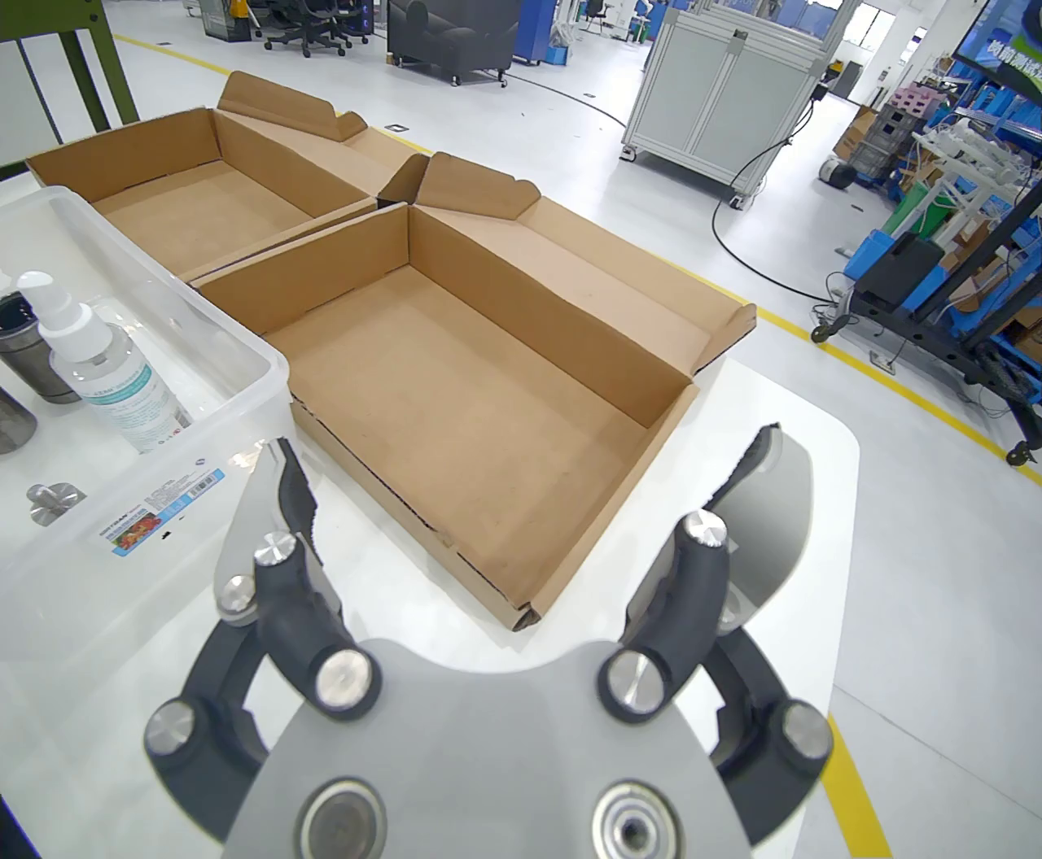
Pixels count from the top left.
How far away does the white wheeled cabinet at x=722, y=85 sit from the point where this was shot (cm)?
213.6 cm
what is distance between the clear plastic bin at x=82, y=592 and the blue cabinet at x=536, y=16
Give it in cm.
550.2 cm
